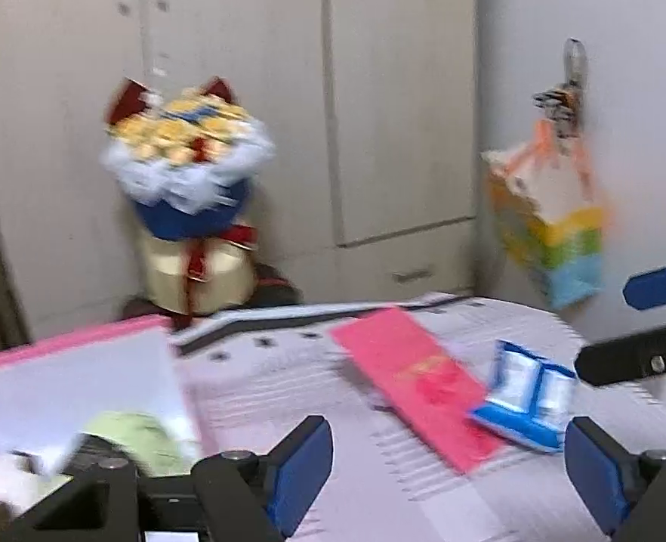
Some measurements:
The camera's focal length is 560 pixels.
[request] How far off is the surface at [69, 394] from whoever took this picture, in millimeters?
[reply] Somewhere near 453 millimeters.
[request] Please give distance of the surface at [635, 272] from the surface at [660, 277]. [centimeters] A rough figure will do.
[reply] That's roughly 68 centimeters.
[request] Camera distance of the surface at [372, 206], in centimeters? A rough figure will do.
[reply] I'd say 123 centimeters.
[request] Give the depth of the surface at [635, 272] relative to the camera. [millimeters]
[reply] It's about 829 millimeters away.
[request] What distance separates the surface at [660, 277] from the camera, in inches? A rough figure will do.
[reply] Depth: 9 inches.
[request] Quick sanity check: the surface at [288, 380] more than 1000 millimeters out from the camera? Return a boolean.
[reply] false
